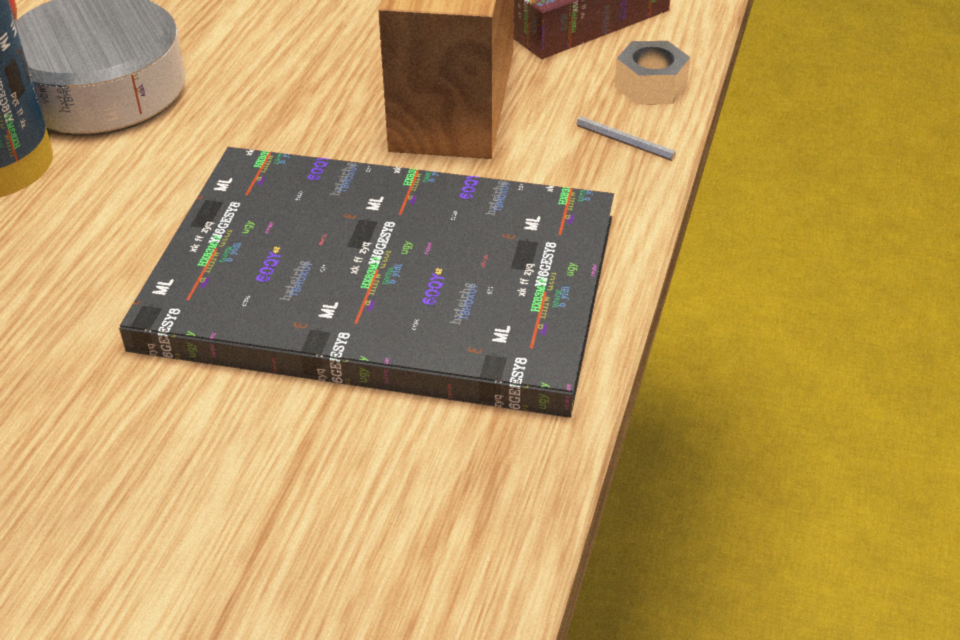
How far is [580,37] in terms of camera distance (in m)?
0.654

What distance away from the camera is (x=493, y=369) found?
1.523 feet

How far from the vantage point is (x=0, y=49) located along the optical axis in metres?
0.528

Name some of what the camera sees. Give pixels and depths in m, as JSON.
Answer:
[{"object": "block", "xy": [445, 74], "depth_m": 0.555}, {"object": "can", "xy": [101, 63], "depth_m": 0.582}]

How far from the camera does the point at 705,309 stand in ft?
5.593

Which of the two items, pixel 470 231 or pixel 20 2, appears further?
pixel 20 2

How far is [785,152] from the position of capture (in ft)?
6.464

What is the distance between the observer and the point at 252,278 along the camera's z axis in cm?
50.2

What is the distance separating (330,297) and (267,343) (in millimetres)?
34

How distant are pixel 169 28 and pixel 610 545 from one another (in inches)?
37.52

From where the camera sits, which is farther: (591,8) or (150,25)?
(591,8)

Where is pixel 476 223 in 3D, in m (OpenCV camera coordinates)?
(-0.001, -0.041, 0.527)

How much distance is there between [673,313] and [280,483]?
1.303 metres

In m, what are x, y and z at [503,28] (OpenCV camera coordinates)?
(0.011, -0.138, 0.587)

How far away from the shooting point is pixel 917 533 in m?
1.427

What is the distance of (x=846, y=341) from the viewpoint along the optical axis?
65.25 inches

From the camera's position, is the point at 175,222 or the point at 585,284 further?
the point at 175,222

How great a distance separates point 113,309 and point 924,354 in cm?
135.0
